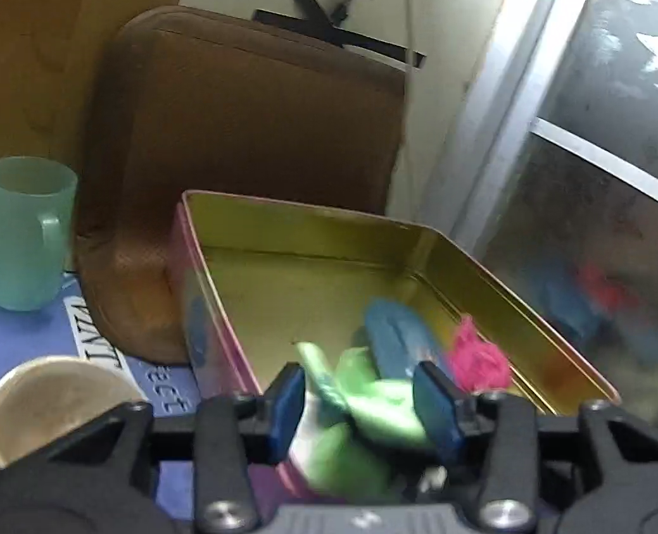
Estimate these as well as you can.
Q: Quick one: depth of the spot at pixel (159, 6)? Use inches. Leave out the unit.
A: 13.5
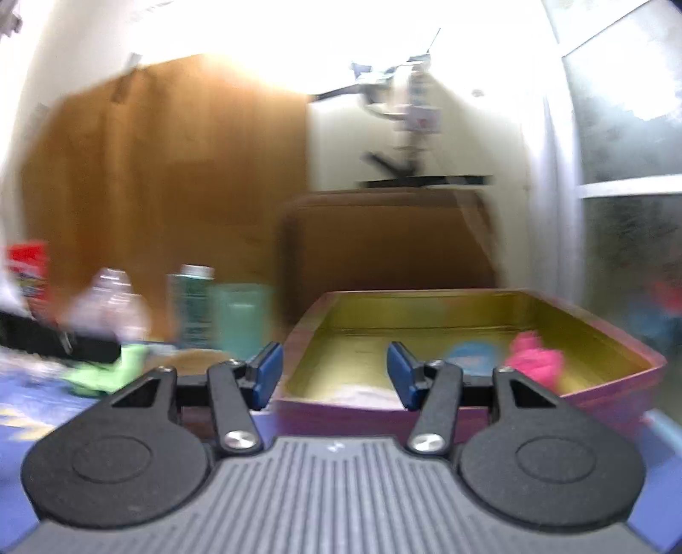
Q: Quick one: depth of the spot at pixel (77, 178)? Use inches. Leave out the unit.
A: 19.0
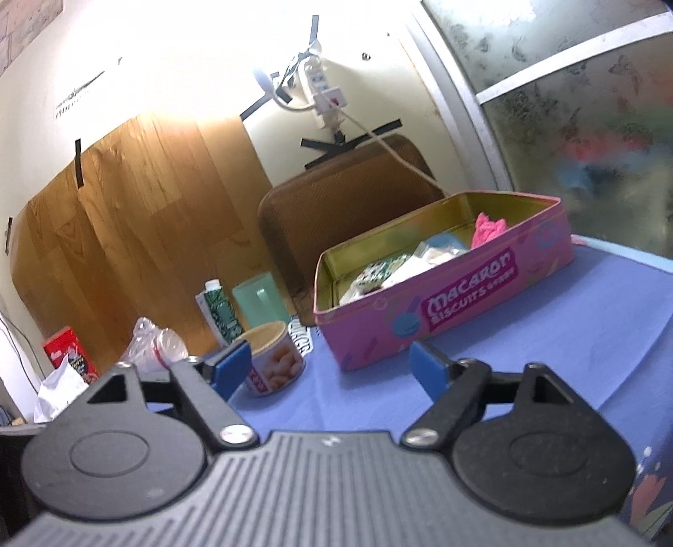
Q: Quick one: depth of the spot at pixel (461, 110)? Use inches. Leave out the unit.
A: 22.6
